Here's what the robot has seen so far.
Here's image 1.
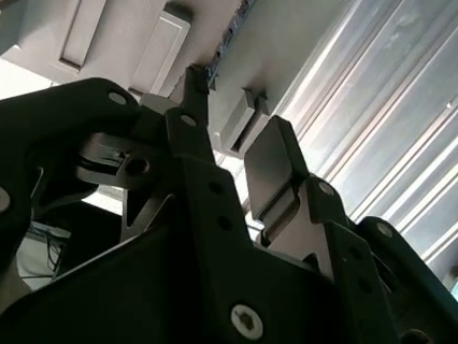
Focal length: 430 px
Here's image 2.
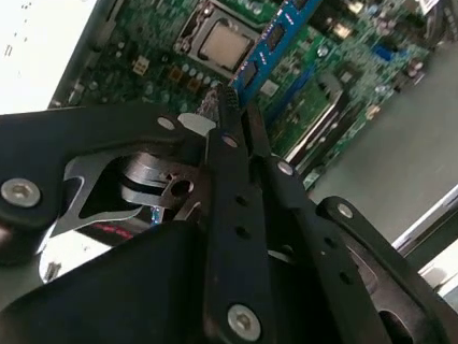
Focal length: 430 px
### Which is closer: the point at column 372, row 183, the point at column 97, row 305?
The point at column 97, row 305

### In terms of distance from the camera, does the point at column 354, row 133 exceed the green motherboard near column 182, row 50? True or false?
True

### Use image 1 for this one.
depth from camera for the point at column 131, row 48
24.6 centimeters

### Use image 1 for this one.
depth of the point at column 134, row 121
11.0 centimeters

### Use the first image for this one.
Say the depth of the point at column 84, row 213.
122.2 centimeters

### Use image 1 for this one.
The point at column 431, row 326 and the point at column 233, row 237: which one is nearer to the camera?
The point at column 233, row 237

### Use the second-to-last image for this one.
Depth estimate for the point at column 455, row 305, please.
10.9 centimeters

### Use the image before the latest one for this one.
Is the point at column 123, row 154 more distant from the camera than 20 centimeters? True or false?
False

